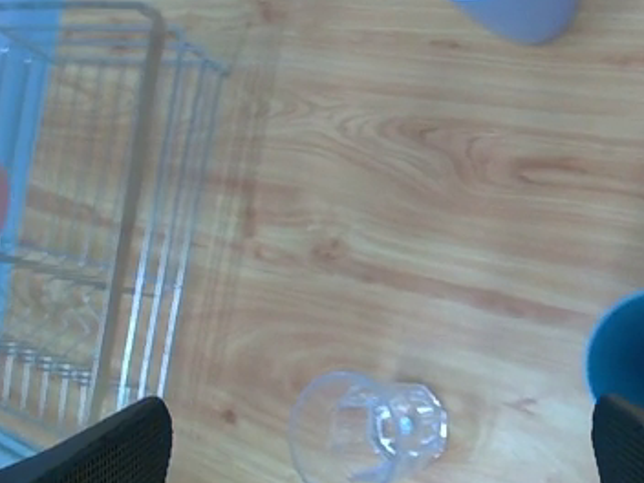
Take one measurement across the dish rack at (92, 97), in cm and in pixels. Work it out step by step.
Actual size: about 46.6 cm
Opposite edges: (22, 439), (88, 3)
Apparent size = sqrt((88 - 22)^2 + (439 - 3)^2) = 441 px
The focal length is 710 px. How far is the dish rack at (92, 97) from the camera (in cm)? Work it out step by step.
Distance = focal length * actual size / apparent size = 710 * 46.6 / 441 = 75.0 cm
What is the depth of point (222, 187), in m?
0.627
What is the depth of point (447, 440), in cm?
51.0
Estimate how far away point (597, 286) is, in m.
0.462
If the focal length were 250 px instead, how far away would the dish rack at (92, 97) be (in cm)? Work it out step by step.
Distance = focal length * actual size / apparent size = 250 * 46.6 / 441 = 26.4 cm
